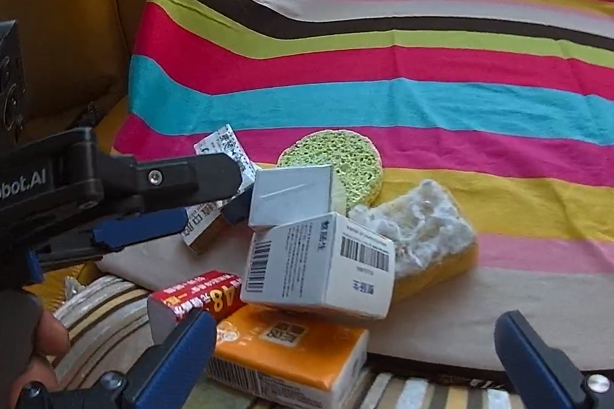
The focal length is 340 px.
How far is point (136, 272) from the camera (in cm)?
23.2
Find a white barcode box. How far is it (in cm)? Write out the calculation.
Position in the image: (325, 263)
Edges: (315, 311), (325, 214)
Size in pixels = √((325 − 315)² + (311 − 214)²) = 98 px
True size ≈ 4.0 cm
Depth = focal length × true size / size in pixels = 340 × 4.0 / 98 = 13.9 cm
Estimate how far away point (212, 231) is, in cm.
22.7
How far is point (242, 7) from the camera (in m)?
0.363
